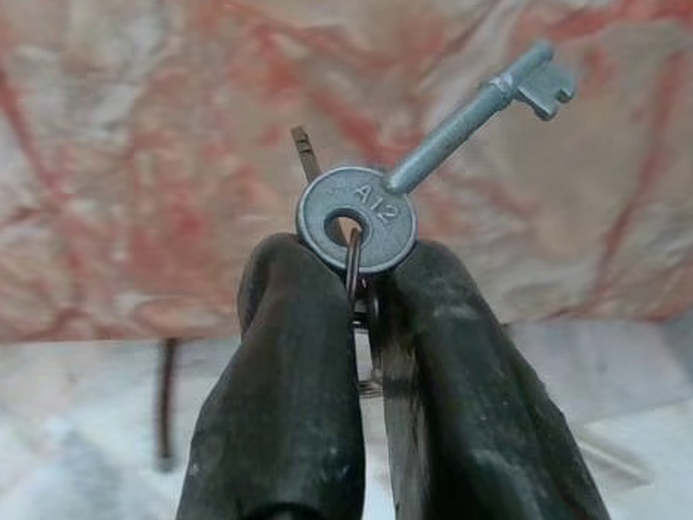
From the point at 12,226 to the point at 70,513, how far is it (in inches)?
16.80

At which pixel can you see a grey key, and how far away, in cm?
(441, 142), 10.5 cm

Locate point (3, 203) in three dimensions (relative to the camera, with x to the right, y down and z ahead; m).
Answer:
(-0.309, -0.051, 0.519)

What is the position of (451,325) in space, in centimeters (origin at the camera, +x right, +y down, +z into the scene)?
(1.2, 0.8, 7.1)

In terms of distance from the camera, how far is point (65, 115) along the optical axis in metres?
0.469

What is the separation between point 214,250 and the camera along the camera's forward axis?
582 mm

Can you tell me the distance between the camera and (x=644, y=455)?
852mm

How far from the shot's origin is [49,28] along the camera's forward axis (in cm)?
42.1

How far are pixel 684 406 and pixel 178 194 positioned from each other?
81.2cm

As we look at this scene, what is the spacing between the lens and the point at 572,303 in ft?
2.304

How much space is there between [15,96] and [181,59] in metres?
0.136

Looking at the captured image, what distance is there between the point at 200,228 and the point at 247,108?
136mm

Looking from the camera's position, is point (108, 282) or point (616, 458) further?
point (616, 458)

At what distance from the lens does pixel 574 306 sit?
0.707 m

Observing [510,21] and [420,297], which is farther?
[510,21]

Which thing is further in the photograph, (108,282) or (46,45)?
(108,282)

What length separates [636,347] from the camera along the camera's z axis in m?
0.976

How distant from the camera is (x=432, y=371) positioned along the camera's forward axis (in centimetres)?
6.6
